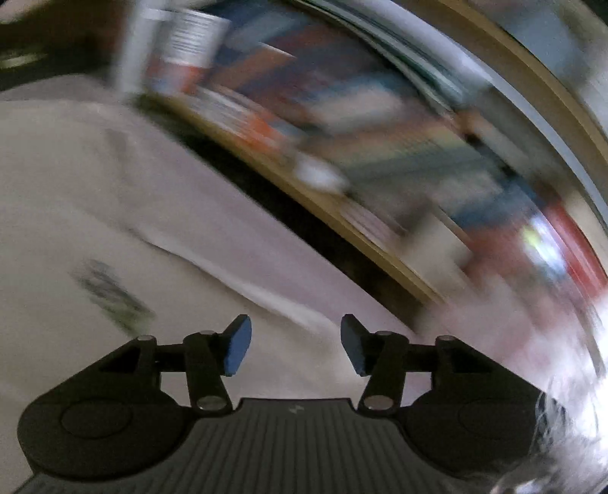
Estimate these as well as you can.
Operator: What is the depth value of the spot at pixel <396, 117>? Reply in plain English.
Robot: I'd estimate 32.6cm.
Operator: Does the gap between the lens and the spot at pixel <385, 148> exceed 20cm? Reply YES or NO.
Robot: YES
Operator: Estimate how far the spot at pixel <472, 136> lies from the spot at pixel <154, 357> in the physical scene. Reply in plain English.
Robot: My estimate is 39.5cm.
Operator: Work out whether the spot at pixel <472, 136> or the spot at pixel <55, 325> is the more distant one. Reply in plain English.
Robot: The spot at pixel <472, 136>, it's more distant.
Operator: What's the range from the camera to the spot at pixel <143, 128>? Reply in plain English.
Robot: About 32.9cm.
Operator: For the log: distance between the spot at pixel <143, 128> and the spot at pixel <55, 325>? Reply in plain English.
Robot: Just about 29.4cm.
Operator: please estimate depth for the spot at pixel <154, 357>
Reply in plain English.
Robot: The depth is 7.5cm.
